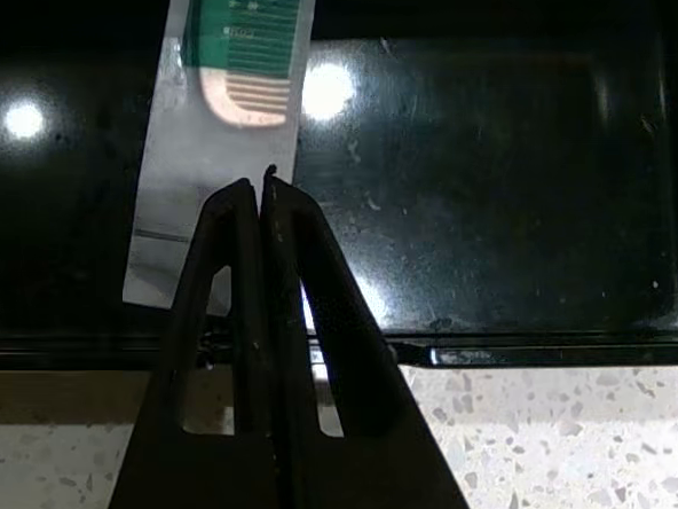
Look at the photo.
[request] What depth does the camera see point 481,298 at in m?
[reply] 0.209 metres
[request] What distance separates point 582,384 from the camera in m?
[reply] 0.218 metres
[request] What depth does the camera see point 638,44 at in m?
[reply] 0.219 metres
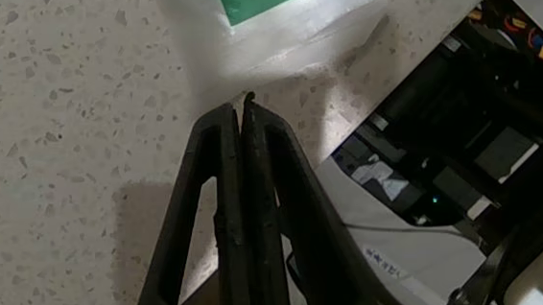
[request] What depth does the camera see point 166,48 at in m?
[reply] 0.199 metres
[request] What distance separates point 85,259 from the camera in m?
[reply] 0.220 metres
[request] What depth does the camera see point 211,62 at in m?
[reply] 0.203 metres
